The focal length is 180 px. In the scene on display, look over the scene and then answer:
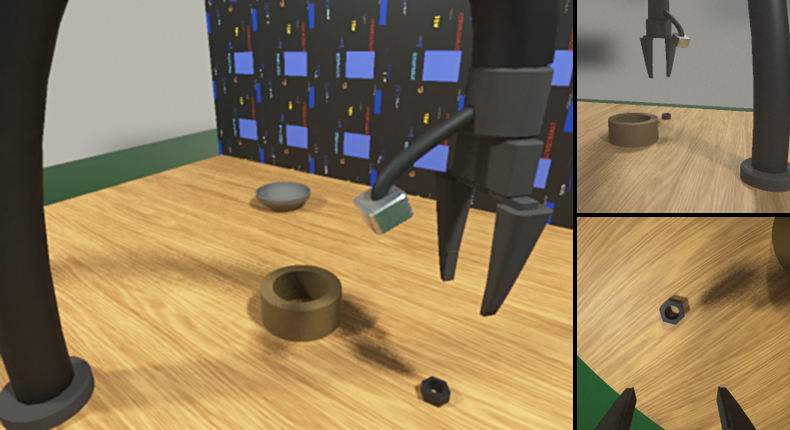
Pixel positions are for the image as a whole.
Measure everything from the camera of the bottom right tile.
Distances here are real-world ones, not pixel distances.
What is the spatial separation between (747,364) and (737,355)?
0.024m

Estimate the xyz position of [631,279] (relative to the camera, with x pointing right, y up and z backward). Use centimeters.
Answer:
(-5.9, 5.2, -20.2)

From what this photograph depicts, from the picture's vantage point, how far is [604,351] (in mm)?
236

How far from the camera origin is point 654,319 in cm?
22.0

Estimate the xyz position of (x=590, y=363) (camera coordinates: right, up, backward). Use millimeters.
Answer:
(-140, -57, -244)

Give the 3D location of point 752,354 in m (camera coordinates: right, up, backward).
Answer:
(0.097, -0.041, -0.239)

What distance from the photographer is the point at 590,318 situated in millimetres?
218

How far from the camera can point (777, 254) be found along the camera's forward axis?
7.23 inches

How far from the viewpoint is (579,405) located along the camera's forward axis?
4.724 feet

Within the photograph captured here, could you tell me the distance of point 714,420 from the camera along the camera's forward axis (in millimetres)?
290

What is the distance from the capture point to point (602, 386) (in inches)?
52.75

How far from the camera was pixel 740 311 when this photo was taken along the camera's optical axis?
0.711 feet

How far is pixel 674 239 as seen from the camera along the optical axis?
0.611 feet
